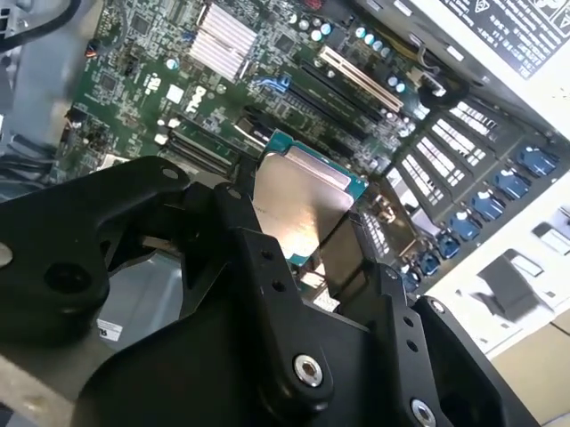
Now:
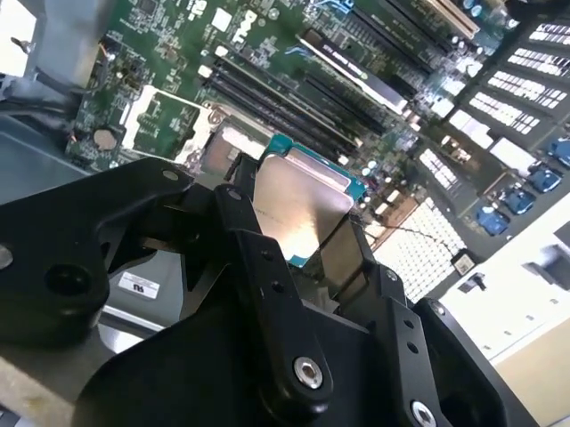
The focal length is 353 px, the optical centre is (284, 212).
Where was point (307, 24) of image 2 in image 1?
[251, 97]
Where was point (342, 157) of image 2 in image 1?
hidden
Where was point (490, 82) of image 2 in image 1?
[418, 146]
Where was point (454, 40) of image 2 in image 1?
[383, 111]
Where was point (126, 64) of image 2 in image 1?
[92, 130]
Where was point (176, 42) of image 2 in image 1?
[136, 112]
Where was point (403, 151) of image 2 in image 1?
hidden
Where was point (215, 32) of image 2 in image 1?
[169, 104]
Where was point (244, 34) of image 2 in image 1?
[196, 105]
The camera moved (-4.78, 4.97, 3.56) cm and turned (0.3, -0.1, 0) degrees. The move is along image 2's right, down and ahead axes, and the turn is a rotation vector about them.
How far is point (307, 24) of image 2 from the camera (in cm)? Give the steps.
Match in image 1: (251, 97)
Lens distortion: small
Without the rotation = (251, 97) rotated by (-0.3, 0.1, 0) degrees = (252, 99)
Parallax in y = 99 - 24 = 75 px
Pixels from centre = 99 - 212 = -113 px
Depth = (focal length · move down - pixels from centre · move ahead) / parallax = (353 · 4.97 - (-113) · 3.56) / 75 = (1754.41 - (-402.28)) / 75 = 2156.69 / 75 = 28.8 cm
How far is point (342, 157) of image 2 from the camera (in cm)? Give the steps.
Match in image 1: hidden, so can't triangulate
Depth ≈ 32.5 cm
